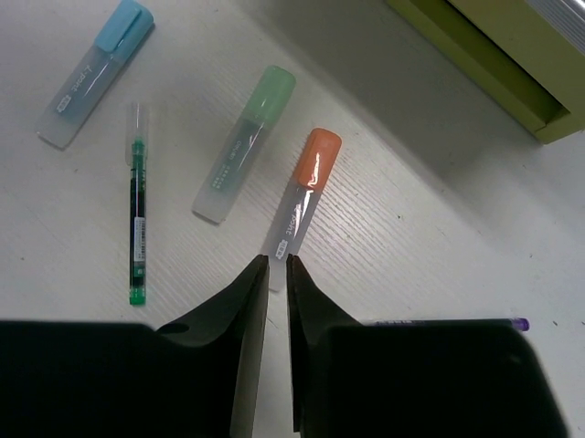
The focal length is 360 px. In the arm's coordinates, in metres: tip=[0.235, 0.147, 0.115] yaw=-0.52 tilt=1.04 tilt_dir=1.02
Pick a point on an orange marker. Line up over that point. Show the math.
Orange marker: pixel (287, 232)
Going straight down, the gripper lands at: (274, 269)
Error right in the picture ≈ 0.008 m
Error up in the picture ≈ 0.025 m
Picture right, in the arm's axes = (cos(yaw), sin(yaw)) = (cos(-0.52), sin(-0.52)) = (0.868, -0.497)
Picture up, in the arm's axes = (-sin(yaw), cos(yaw)) = (0.497, 0.868)
Move = error right * picture right + error up * picture up = 0.008 * (0.868, -0.497) + 0.025 * (0.497, 0.868) = (0.019, 0.018) m
Target = tip + move = (0.235, 0.147) + (0.019, 0.018) = (0.254, 0.165) m
Distance to move = sqrt(0.019^2 + 0.018^2) = 0.026 m
Lined up before the move (within 0.02 m)? 0.026 >= 0.02, so no
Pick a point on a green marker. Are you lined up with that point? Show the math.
Green marker: pixel (139, 111)
Going straight down, the gripper lands at: (274, 269)
Error right in the picture ≈ -0.100 m
Error up in the picture ≈ 0.112 m
Picture right, in the arm's axes = (cos(yaw), sin(yaw)) = (cos(-0.52), sin(-0.52)) = (0.868, -0.497)
Picture up, in the arm's axes = (-sin(yaw), cos(yaw)) = (0.497, 0.868)
Move = error right * picture right + error up * picture up = -0.100 * (0.868, -0.497) + 0.112 * (0.497, 0.868) = (-0.031, 0.147) m
Target = tip + move = (0.235, 0.147) + (-0.031, 0.147) = (0.204, 0.294) m
Distance to move = sqrt((-0.031)^2 + 0.147^2) = 0.150 m
Lined up (within 0.02 m)? 0.150 >= 0.02, so no
